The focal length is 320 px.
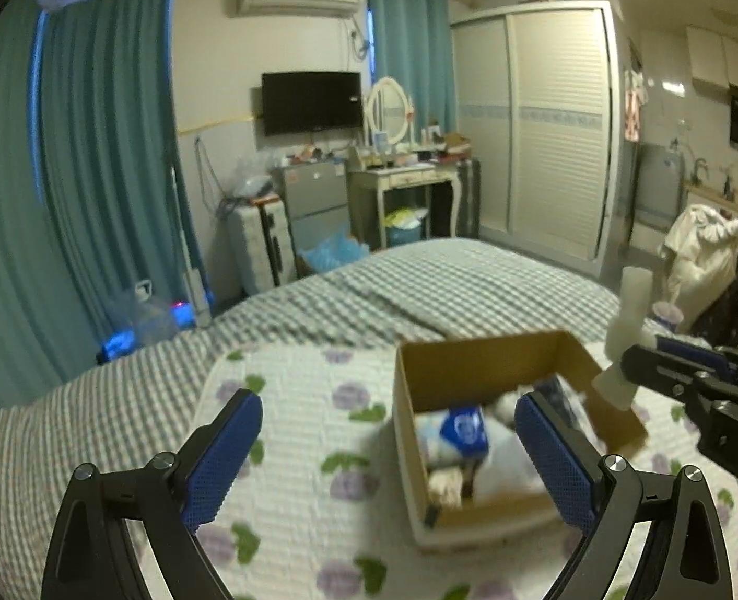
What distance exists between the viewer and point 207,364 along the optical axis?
0.440m

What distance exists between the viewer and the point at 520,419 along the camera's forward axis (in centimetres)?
10.3

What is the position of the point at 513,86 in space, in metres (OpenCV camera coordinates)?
(1.099, -1.673, 1.921)

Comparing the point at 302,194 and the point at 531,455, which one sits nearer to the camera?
the point at 531,455

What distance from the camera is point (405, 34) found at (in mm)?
1930

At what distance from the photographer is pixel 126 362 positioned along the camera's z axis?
0.445 metres

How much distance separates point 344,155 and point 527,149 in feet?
4.601

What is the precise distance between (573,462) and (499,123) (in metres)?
2.791

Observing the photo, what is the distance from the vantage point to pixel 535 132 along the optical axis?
1959 millimetres

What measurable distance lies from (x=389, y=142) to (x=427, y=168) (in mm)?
403

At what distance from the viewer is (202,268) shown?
1919 millimetres

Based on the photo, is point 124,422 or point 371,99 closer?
point 124,422

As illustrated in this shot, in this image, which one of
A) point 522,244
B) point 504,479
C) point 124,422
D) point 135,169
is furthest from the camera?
point 522,244

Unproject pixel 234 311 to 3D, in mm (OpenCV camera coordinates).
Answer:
(-248, 21, 557)

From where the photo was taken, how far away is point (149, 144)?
145.8cm

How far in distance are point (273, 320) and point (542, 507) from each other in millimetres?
456

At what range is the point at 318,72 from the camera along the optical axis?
1.764m

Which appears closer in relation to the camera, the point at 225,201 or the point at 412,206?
the point at 225,201

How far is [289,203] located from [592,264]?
83.00 inches

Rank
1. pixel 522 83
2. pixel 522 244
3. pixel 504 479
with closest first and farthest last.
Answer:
pixel 504 479 < pixel 522 83 < pixel 522 244

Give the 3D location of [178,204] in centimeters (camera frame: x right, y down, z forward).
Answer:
(-120.2, -59.7, 170.9)

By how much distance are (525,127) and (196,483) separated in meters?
2.691

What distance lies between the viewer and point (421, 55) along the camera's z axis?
2.081 metres
